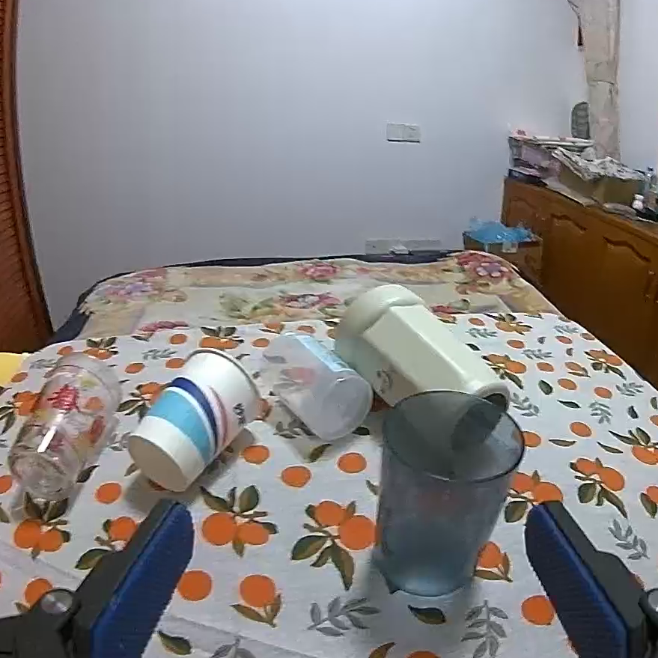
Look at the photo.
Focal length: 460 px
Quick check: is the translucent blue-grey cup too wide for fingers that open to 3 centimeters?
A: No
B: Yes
B
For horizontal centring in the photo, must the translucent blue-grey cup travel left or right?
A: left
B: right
A
